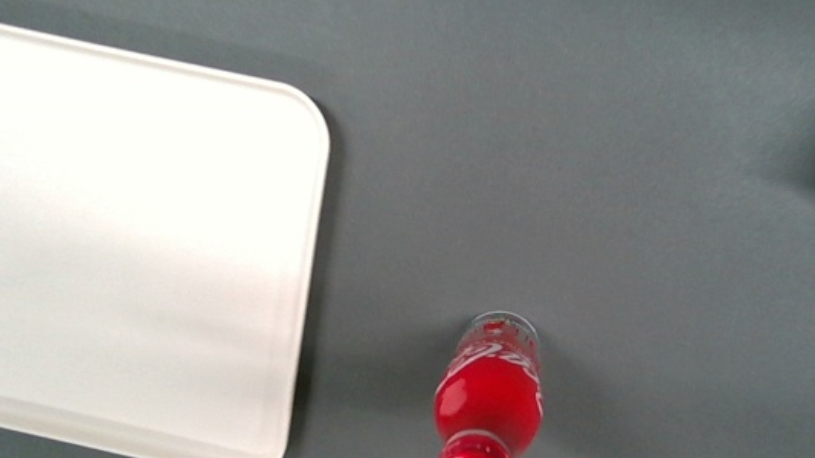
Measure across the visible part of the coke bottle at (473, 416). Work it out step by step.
Actual size ≈ 4.8 cm
Edges: (435, 416), (541, 416)
Apparent size = 541 - 435 = 106 px
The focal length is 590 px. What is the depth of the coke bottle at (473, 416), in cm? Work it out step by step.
Distance = focal length * actual size / apparent size = 590 * 4.8 / 106 = 26.7 cm
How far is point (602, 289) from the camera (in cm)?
38.0
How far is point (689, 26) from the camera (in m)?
0.347
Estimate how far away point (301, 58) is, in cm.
36.2
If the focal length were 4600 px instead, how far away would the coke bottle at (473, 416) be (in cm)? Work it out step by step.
Distance = focal length * actual size / apparent size = 4600 * 4.8 / 106 = 208.3 cm
